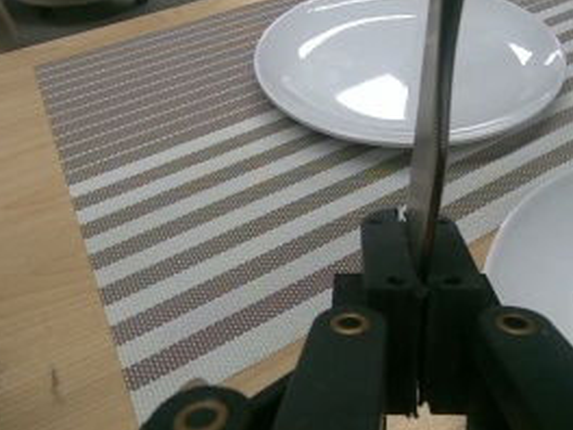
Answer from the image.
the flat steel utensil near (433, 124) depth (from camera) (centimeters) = 7.7
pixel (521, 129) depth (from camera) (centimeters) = 26.2
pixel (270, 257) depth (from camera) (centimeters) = 22.5
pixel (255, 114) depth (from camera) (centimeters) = 30.2
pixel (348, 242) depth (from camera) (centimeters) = 22.5
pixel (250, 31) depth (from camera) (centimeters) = 37.8
